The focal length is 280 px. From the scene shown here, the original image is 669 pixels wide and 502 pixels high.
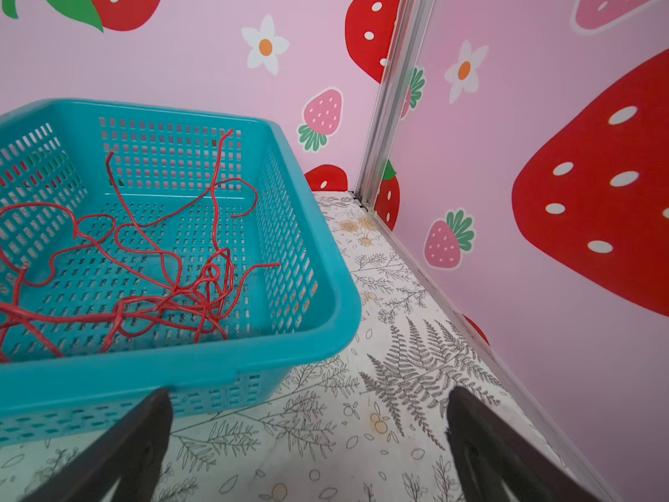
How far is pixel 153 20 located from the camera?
12.41 inches

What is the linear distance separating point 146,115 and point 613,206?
46.8 cm

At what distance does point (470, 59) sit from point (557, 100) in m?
0.122

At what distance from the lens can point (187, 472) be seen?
0.521ft

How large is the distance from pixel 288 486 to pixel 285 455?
0.015m

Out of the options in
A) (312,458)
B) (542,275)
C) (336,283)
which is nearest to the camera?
(336,283)

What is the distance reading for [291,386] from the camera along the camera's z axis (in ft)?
0.694

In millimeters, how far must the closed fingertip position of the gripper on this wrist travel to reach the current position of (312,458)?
113

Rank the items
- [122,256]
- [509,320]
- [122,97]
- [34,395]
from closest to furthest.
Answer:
[34,395] < [122,256] < [509,320] < [122,97]

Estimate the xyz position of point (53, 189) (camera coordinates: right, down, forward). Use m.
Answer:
(-0.284, -0.058, 0.257)

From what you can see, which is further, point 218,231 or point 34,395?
point 218,231

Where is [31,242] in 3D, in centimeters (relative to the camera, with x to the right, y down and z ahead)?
(-26.6, -0.7, 22.3)

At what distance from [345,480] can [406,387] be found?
82 mm

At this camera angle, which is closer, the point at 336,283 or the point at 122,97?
the point at 336,283

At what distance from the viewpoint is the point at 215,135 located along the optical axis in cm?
35.6

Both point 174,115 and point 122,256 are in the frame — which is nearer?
point 122,256

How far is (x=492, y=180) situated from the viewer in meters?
0.326

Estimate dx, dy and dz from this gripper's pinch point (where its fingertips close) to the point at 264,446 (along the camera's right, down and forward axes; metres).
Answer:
(-0.036, 0.068, 0.084)

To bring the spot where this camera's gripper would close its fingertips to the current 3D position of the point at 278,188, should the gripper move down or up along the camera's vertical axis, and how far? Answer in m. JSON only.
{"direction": "up", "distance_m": 0.108}

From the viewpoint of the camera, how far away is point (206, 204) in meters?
0.370

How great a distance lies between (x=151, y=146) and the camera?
1.099 ft

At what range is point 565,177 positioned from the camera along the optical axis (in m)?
0.263

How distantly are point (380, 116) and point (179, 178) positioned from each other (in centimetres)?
32.8

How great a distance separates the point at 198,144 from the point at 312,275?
0.935 ft

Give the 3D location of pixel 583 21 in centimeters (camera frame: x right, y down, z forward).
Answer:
(20.0, -17.4, 24.3)

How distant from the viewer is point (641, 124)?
8.61 inches

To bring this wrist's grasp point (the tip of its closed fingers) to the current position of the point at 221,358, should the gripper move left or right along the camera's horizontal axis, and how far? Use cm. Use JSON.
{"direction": "left", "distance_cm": 3.3}
